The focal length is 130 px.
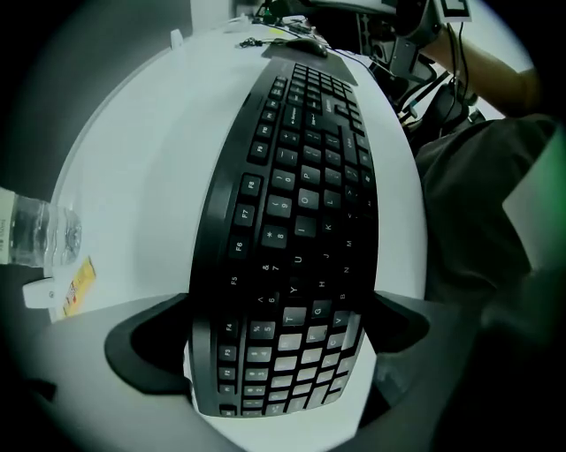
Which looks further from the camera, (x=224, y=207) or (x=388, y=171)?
(x=388, y=171)

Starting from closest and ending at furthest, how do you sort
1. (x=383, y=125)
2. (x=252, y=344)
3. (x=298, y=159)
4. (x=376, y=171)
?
1. (x=252, y=344)
2. (x=298, y=159)
3. (x=376, y=171)
4. (x=383, y=125)

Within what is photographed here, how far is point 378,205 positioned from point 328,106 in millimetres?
127

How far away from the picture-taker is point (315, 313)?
83 mm

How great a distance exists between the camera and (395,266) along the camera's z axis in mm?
118

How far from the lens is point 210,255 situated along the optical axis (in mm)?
75

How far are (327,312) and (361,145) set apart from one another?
162 millimetres

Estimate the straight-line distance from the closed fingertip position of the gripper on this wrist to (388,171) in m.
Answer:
0.192

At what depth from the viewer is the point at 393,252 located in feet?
0.396

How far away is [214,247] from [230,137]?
3.48 inches

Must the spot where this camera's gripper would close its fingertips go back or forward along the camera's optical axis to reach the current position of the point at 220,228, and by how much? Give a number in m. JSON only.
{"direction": "back", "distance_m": 0.030}

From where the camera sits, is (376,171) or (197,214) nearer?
(197,214)

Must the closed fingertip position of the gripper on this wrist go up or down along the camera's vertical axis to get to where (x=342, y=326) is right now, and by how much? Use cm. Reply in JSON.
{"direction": "down", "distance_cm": 2.7}

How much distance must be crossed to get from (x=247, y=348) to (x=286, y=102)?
0.715ft

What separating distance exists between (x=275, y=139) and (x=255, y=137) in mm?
17

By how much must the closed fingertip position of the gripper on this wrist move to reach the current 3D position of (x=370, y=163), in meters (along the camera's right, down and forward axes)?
(0.083, -0.119, 0.006)

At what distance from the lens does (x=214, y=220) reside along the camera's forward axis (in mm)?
80

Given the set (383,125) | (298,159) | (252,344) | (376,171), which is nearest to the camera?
(252,344)

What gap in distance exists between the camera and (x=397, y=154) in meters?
0.171

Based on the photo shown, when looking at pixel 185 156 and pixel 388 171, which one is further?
pixel 388 171

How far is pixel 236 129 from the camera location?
0.312 ft

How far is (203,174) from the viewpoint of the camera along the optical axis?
89mm

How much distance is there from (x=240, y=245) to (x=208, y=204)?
0.036m

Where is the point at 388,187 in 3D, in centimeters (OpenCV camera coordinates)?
(13.3, -4.9, 13.9)

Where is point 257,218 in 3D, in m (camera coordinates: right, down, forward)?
(-0.016, -0.005, 0.086)

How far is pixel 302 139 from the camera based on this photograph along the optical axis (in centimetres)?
10.3

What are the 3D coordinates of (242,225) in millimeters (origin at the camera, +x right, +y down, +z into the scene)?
(-26, -1, 83)
